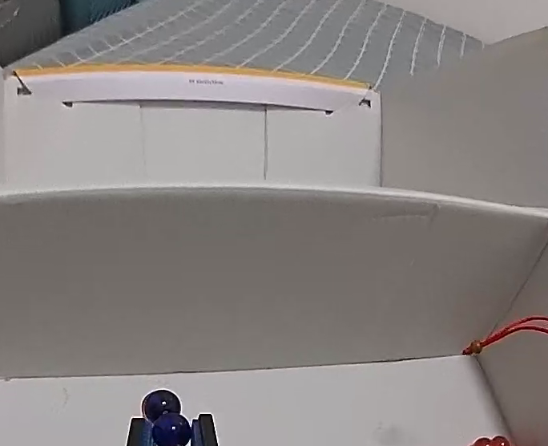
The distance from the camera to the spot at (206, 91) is 0.42 meters.
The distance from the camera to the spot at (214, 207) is 0.20 meters.
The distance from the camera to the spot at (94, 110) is 0.39 meters.
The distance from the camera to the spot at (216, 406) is 0.25 meters.
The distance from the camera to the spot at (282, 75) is 0.45 meters.
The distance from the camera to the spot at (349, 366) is 0.29 meters.
